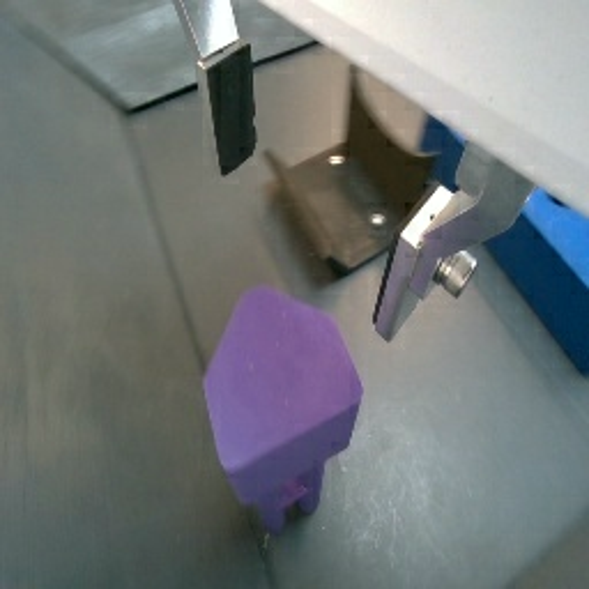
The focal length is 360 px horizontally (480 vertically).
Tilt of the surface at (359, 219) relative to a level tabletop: 1 degree
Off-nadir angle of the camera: 35 degrees
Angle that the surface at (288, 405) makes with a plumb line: 89 degrees
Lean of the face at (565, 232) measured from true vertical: 89 degrees
